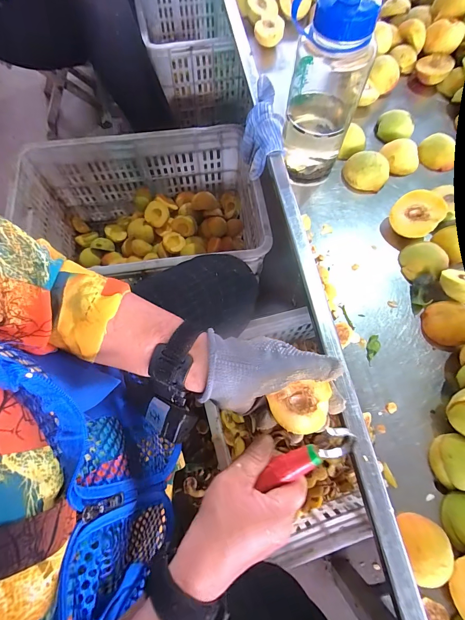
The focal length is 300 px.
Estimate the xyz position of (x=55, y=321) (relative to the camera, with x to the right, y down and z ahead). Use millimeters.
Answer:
(-151, 10, 259)

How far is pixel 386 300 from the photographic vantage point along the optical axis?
1.357 ft

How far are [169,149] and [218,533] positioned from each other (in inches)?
30.00

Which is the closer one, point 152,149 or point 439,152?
point 439,152

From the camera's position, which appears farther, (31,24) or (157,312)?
(31,24)

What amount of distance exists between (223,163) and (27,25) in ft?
1.86

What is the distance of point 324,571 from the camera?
0.61 meters

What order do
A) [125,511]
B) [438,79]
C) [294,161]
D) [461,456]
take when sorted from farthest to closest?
[438,79] → [294,161] → [461,456] → [125,511]

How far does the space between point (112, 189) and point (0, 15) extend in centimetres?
45.1

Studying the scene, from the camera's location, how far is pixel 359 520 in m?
0.44

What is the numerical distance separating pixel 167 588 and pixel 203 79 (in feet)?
3.72

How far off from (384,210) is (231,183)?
0.51 meters

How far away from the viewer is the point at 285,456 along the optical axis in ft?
0.83

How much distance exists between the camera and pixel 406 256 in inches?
16.66

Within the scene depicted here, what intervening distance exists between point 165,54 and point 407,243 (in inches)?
33.28

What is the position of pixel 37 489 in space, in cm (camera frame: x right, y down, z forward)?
(-10.3, 9.5, 16.1)

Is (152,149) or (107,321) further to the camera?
(152,149)

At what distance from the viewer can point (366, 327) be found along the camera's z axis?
15.71 inches

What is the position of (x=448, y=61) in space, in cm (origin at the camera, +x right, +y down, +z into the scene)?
(37.4, -43.2, 52.6)

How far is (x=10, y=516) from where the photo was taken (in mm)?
150

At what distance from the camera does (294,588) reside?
0.34m

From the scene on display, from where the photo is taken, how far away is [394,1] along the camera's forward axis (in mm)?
576

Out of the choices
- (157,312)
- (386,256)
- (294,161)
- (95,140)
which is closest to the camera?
(157,312)
